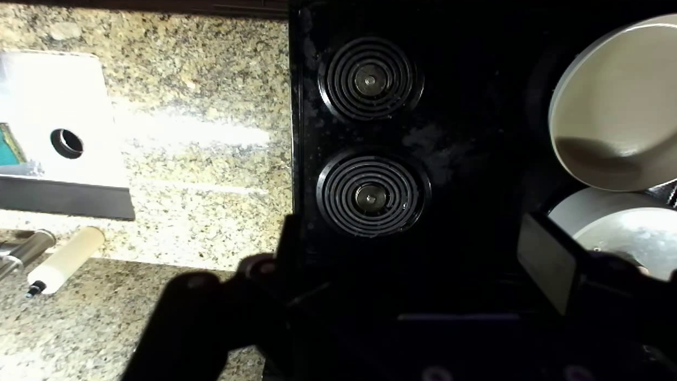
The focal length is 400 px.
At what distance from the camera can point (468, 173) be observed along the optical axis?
0.787 meters

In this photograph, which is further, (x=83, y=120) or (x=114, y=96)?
(x=83, y=120)

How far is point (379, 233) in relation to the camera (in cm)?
84.7

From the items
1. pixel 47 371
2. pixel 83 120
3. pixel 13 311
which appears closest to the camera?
pixel 47 371

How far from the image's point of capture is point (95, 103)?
904 mm

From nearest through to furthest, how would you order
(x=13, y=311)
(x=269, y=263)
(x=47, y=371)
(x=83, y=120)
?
(x=269, y=263) < (x=47, y=371) < (x=13, y=311) < (x=83, y=120)

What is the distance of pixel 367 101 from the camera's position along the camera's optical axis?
0.722 metres

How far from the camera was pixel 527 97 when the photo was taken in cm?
71.1

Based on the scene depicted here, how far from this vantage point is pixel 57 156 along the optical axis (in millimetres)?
1013

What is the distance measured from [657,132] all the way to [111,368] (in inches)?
42.56

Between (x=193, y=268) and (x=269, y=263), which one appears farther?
(x=193, y=268)

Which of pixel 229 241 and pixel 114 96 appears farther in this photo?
pixel 229 241

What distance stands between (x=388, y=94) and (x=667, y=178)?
51.9 cm

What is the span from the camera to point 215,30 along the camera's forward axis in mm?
728

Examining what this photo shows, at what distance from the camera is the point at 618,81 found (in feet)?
2.226

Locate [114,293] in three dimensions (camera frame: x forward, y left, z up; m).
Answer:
(0.895, 0.498, -0.231)

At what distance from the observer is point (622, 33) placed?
605mm

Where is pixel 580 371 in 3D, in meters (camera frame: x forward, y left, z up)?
(0.070, -0.043, -0.032)

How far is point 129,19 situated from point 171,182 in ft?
1.099

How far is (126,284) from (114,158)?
0.311 metres

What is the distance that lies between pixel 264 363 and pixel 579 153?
70.9cm

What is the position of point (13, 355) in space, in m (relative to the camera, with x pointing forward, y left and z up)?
(0.749, 0.604, -0.307)

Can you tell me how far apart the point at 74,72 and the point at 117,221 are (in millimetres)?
339
